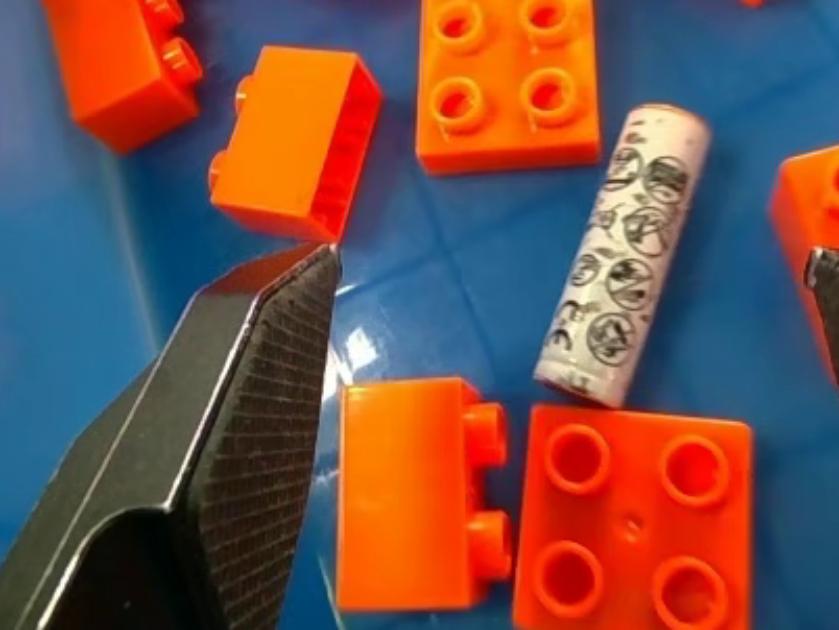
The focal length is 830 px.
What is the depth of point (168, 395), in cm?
6.7
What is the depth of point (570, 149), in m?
0.14
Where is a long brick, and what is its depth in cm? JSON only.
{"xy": [508, 7], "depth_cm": 15.4}
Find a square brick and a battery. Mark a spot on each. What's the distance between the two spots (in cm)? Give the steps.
Square brick: pixel (635, 537), depth ≈ 11.4 cm
Battery: pixel (622, 255), depth ≈ 13.0 cm
Gap in the image plane ≈ 3.8 cm
Depth gap = 13.0 - 11.4 = 1.6 cm
Straight-line distance = sqrt(gap in the image plane^2 + depth gap^2) = sqrt(3.8^2 + 1.6^2) = 4.1 cm
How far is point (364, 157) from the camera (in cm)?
15.6
